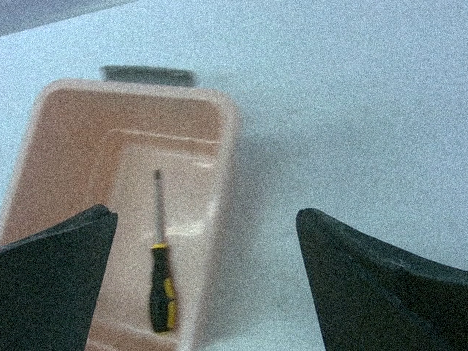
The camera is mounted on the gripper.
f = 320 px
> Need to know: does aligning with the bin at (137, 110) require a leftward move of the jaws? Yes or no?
yes
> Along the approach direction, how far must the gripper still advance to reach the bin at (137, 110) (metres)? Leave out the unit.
0.19
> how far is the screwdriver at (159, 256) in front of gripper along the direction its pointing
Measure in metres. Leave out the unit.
0.09
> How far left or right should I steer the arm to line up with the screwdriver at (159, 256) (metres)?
0.06 to the left
